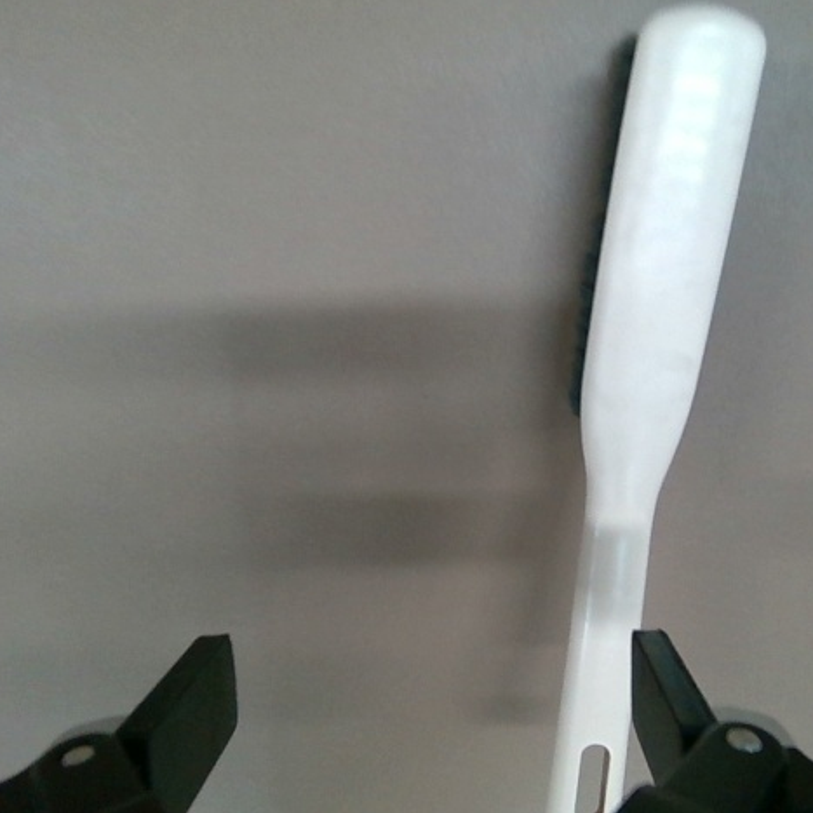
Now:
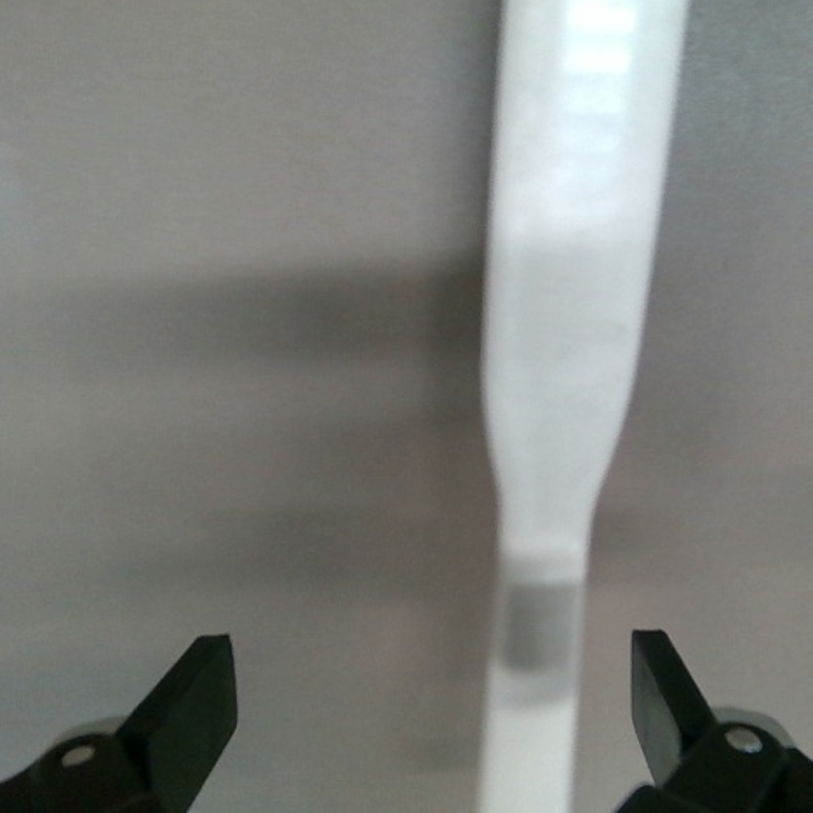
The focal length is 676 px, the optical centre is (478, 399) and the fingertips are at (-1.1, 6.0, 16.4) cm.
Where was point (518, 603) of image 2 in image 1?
[598, 569]
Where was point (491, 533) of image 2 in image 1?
[580, 511]
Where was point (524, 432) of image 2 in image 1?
[611, 431]
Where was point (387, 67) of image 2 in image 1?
[510, 152]
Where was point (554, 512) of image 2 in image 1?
[631, 496]
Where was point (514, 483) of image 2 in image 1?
[601, 470]
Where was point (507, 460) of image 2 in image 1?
[594, 455]
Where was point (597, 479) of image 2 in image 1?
[663, 474]
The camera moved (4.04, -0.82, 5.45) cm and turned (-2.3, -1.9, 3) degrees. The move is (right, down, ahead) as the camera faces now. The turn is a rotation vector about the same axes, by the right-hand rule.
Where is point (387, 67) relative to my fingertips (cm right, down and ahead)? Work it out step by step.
Match in image 1: (510, 152)
Lens distortion: small
With the camera's turn undone = (510, 152) rotated by (2.3, 1.9, -3) degrees = (519, 118)
Shift in x = 519 - 387 = 132 px
Pixels from centre = 519 - 478 = 41 px
Depth = (focal length * move right - pixels from centre * move ahead) / shift = (676 * 4.04 - 41 * 5.45) / 132 = (2731.04 - 223.45) / 132 = 2507.59 / 132 = 19.0 cm
Right of the camera = (x - centre x) * depth / focal length = (387 - 478) * 19.0 / 676 = -2.6 cm
Down from the camera = (y - centre y) * depth / focal length = (67 - 399) * 19.0 / 676 = -9.3 cm
From the fingertips = (right, down, depth) - fingertips = (-2.6, -9.3, 19.0) - (-1.1, 6.0, 16.4) = (-1.5, -15.3, 2.6) cm
Between the fingers? no
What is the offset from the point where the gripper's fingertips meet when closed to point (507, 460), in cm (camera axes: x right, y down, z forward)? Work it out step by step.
Match in image 1: (594, 455)
Lens distortion: small
With the camera's turn undone = (594, 455) rotated by (2.3, 1.9, -3) degrees = (619, 421)
Shift in x = 619 - 507 = 112 px
Pixels from centre = 619 - 478 = 141 px
Depth = (focal length * move right - pixels from centre * move ahead) / shift = (676 * 4.04 - 141 * 5.45) / 112 = (2731.04 - 768.45) / 112 = 1962.59 / 112 = 17.5 cm
Right of the camera = (x - centre x) * depth / focal length = (507 - 478) * 17.5 / 676 = 0.8 cm
Down from the camera = (y - centre y) * depth / focal length = (460 - 399) * 17.5 / 676 = 1.6 cm
From the fingertips = (right, down, depth) - fingertips = (0.8, 1.6, 17.5) - (-1.1, 6.0, 16.4) = (1.9, -4.4, 1.1) cm
Between the fingers? no
